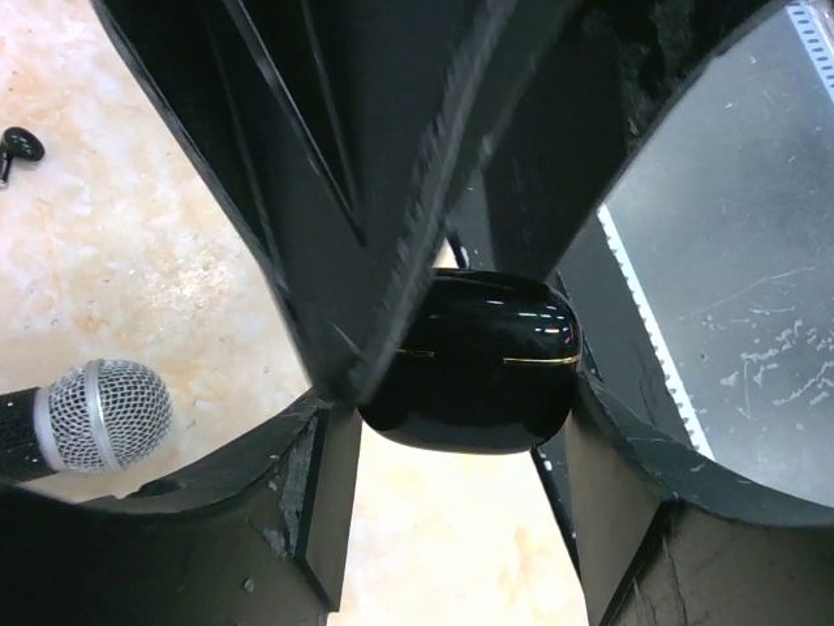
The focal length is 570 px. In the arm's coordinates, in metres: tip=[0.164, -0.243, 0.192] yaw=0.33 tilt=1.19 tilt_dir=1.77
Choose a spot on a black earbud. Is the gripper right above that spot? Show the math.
Black earbud: pixel (20, 146)
Spot straight below the gripper: (461, 386)
Gap right in the image ≈ -0.184 m
Gap up in the image ≈ 0.141 m
Image right, in the arm's axes = (cos(yaw), sin(yaw)) = (cos(0.33), sin(0.33)) = (0.946, 0.324)
Image up, in the arm's axes = (-sin(yaw), cos(yaw)) = (-0.324, 0.946)
Move = gap right × image right + gap up × image up = -0.184 × (0.946, 0.324) + 0.141 × (-0.324, 0.946) = (-0.220, 0.074) m
Target = tip + move = (0.164, -0.243) + (-0.220, 0.074) = (-0.056, -0.169) m
Length of the move = √((-0.220)² + 0.074²) = 0.232 m
Lined up (within 0.02 m)? 0.232 ≥ 0.02, so no
